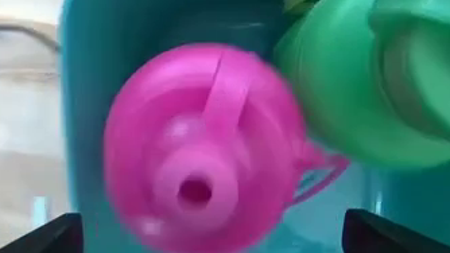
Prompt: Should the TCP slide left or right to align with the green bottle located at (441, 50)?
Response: right

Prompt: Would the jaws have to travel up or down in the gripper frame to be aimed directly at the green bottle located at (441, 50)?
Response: up

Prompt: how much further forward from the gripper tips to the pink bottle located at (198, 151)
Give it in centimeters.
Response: approximately 1.2 centimeters

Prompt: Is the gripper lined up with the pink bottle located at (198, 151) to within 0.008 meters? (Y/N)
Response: N

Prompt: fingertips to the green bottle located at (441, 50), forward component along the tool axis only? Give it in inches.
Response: approximately 0.4 inches

